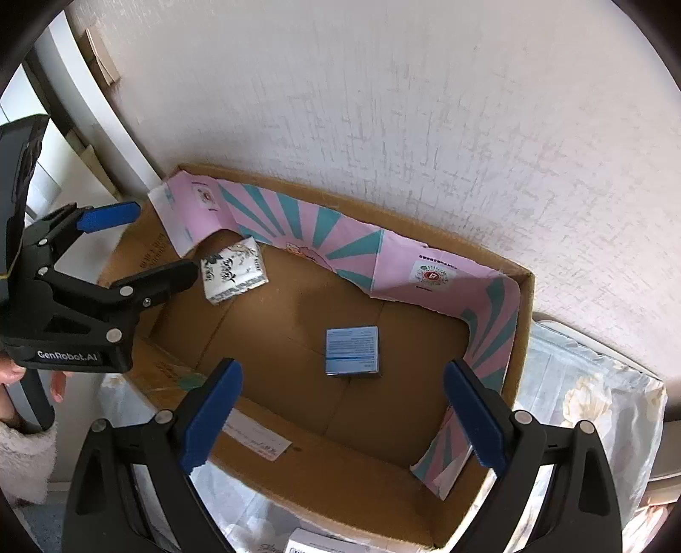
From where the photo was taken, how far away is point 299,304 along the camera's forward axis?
0.744 feet

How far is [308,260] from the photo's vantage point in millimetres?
239

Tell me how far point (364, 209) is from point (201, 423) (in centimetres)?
13.4

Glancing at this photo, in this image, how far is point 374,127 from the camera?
113 millimetres

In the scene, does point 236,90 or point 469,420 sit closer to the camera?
point 469,420

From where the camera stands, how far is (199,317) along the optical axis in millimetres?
231

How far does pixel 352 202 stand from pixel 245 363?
16.0 cm

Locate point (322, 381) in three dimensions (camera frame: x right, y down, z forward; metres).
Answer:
(-0.016, 0.074, 0.201)

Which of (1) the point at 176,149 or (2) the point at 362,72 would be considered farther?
(1) the point at 176,149

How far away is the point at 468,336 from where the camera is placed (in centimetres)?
20.0

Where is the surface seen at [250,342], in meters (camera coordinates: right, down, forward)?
(-0.081, 0.046, 0.218)

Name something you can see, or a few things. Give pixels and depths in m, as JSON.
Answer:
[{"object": "small blue box", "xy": [352, 350], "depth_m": 0.172}, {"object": "cardboard box", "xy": [525, 297], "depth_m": 0.117}]

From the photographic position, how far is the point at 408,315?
0.21 m

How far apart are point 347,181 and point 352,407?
0.17 meters

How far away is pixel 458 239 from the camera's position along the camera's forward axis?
13.3cm

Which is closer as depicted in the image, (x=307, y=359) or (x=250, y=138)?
(x=250, y=138)

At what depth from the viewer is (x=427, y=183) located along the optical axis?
0.13m

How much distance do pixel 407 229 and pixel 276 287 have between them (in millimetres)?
137
